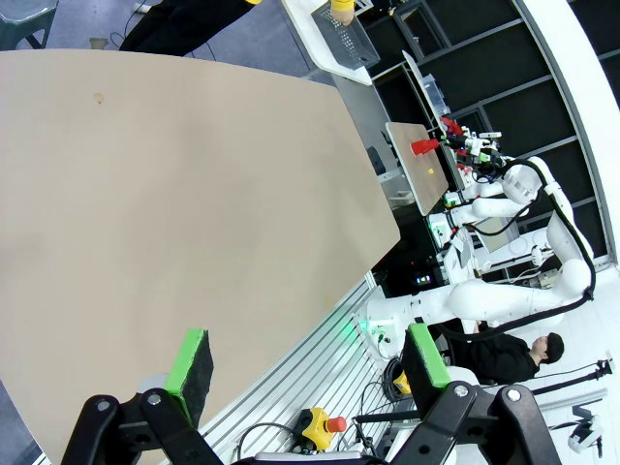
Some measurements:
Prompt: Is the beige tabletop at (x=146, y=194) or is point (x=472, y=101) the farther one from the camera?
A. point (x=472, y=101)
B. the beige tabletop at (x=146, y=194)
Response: A

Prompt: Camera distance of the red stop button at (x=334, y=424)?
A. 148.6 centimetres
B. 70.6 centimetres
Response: B

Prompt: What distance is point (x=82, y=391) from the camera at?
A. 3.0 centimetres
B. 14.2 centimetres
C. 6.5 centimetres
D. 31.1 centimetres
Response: D

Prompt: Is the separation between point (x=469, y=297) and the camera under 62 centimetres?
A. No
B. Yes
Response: A

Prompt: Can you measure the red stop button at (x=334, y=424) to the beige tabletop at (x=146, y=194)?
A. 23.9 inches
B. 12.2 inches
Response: A

